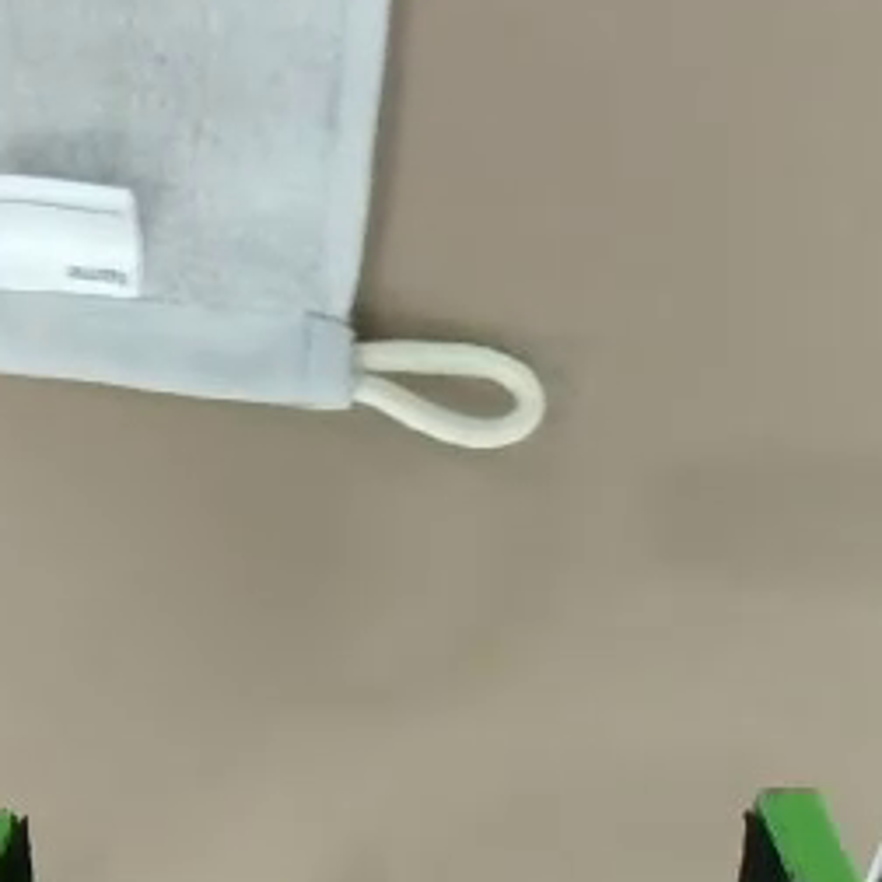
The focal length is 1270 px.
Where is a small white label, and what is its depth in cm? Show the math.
Pixel: (61, 232)
Endpoints: (56, 180), (56, 292)
Span in the image = 292 - 180 = 112 px
Physical span ≈ 2.2 cm
Distance = focal length × physical span / span in the image = 1270 × 2.2 / 112 = 24.9 cm
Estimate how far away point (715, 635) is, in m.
0.263
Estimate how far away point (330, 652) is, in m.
0.266
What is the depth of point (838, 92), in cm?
22.1
